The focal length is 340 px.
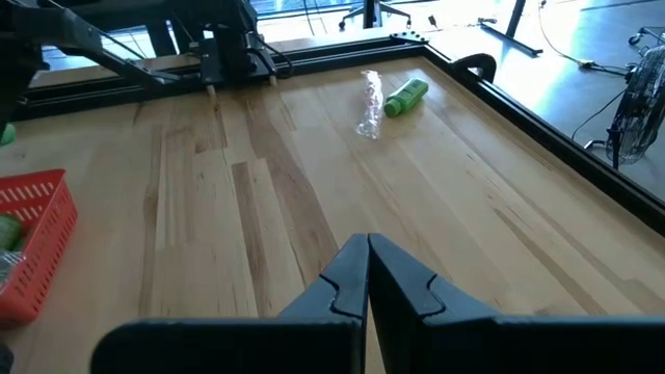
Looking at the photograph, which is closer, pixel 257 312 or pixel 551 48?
pixel 257 312

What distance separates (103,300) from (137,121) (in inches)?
12.37

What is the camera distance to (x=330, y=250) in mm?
336

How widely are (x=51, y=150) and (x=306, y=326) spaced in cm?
58.4

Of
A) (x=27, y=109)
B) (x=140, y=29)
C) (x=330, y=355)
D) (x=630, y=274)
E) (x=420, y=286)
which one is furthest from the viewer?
(x=140, y=29)

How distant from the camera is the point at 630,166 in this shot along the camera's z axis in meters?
1.746

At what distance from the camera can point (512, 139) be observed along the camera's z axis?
472 millimetres

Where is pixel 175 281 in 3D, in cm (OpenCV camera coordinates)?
(-15.3, 8.8, 31.2)

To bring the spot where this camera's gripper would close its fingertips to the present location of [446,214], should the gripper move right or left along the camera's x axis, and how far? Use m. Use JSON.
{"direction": "right", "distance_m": 0.107}

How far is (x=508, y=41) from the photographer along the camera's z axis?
3.042 meters

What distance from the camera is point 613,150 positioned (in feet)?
5.003

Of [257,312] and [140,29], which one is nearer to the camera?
[257,312]

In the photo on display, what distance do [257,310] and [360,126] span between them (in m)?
0.304

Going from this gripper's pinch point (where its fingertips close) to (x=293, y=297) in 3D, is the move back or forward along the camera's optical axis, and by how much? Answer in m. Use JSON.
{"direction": "forward", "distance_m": 0.190}

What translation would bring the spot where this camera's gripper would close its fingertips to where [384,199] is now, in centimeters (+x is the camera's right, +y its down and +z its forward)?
(4.2, -0.3, 27.8)

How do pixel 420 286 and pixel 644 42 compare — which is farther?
pixel 644 42

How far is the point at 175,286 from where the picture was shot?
1.010 ft

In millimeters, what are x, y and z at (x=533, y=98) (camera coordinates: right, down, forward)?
(1321, -602, 2273)

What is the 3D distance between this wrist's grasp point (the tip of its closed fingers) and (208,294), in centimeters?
24.4

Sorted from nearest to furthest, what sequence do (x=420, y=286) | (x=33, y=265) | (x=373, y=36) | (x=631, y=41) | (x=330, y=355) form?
1. (x=330, y=355)
2. (x=420, y=286)
3. (x=33, y=265)
4. (x=373, y=36)
5. (x=631, y=41)

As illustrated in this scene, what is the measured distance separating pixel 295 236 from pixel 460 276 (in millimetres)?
166

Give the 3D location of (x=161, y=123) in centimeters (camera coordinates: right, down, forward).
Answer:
(-27.1, -9.7, 51.0)

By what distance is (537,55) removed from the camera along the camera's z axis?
2803mm

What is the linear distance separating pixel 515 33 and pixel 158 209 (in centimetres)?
358.9

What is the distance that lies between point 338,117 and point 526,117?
27.2cm

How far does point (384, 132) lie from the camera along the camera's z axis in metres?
0.487

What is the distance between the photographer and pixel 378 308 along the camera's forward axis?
87mm
